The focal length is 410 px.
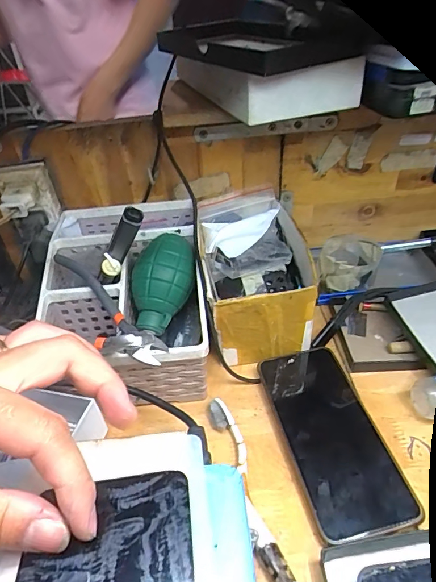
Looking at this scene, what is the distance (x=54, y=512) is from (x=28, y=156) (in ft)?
1.227

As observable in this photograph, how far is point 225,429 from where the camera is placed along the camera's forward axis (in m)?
0.357

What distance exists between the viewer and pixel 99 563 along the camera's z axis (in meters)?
0.166

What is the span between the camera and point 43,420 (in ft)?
0.551

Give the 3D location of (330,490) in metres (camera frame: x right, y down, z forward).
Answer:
(0.083, 0.148, 0.304)

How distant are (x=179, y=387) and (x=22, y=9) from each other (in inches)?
29.62

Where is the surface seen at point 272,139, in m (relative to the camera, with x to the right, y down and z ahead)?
(0.057, -0.160, 0.434)

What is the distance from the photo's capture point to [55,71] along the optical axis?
80.4 centimetres

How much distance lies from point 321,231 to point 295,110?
215 mm

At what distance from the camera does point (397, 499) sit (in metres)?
0.295

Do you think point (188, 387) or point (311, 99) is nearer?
point (311, 99)

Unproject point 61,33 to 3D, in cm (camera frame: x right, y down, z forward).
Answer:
(-28.7, -47.2, 75.1)

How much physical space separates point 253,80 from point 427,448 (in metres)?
0.318

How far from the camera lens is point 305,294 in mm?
354

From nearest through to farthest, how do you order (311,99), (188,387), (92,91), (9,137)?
(311,99) → (188,387) → (9,137) → (92,91)

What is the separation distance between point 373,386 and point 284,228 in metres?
0.188

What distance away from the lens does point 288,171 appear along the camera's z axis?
46.8 centimetres

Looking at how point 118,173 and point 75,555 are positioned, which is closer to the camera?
point 75,555

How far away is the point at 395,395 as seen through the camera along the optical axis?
0.370 m

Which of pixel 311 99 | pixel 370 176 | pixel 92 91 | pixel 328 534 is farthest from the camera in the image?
pixel 92 91

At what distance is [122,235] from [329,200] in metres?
0.268

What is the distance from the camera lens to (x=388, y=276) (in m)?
0.493

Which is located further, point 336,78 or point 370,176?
point 370,176
